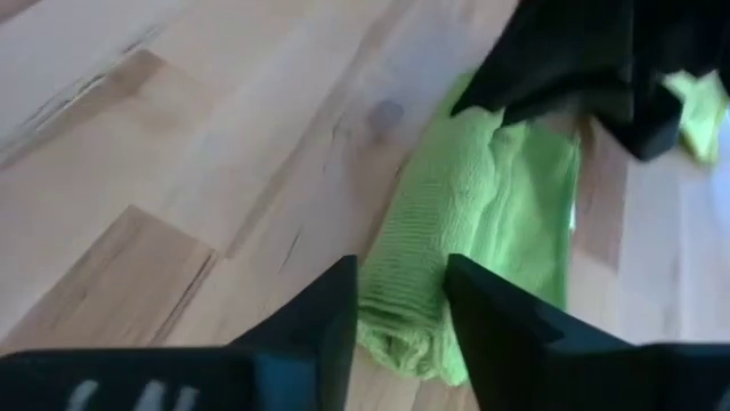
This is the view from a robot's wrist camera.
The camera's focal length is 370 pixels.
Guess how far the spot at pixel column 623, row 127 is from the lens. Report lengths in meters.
Around 0.196 m

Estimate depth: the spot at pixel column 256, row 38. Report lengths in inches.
Around 7.3 in

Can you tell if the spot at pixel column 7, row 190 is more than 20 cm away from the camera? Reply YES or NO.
NO

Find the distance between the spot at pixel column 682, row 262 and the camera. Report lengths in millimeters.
Around 221 mm

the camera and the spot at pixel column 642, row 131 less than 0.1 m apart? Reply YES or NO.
NO

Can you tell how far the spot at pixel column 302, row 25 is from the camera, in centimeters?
Around 19.8 cm

